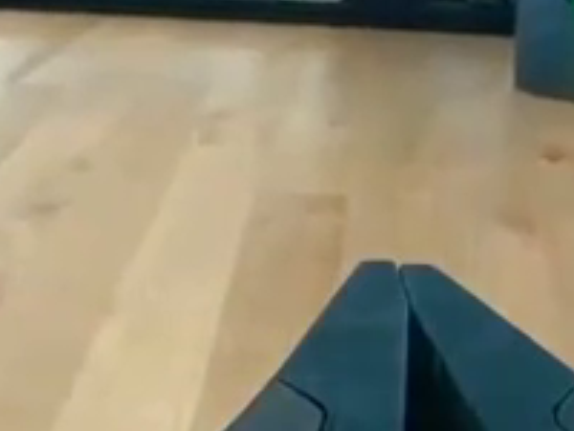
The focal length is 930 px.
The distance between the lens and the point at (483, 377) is 3.0 in.
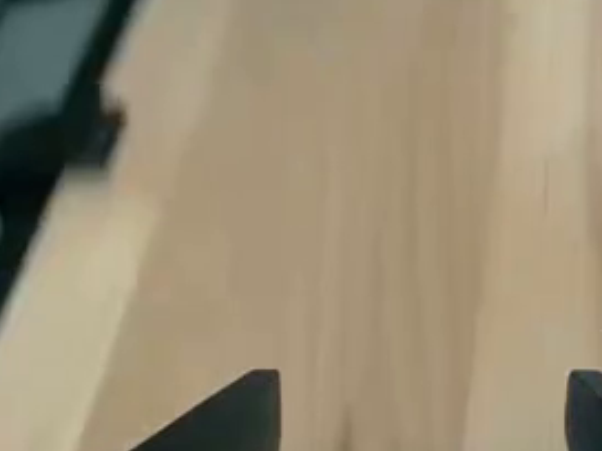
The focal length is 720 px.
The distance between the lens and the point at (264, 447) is 3.6 in.
